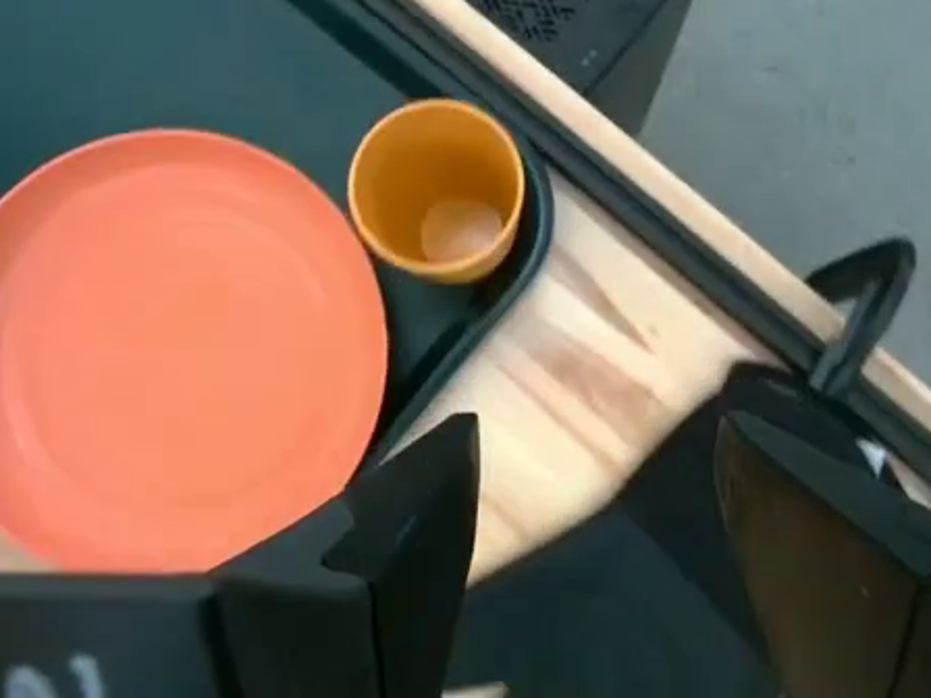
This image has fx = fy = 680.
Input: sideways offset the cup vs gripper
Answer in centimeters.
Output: 6.4 to the left
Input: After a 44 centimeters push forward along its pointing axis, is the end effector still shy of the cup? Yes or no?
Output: No.
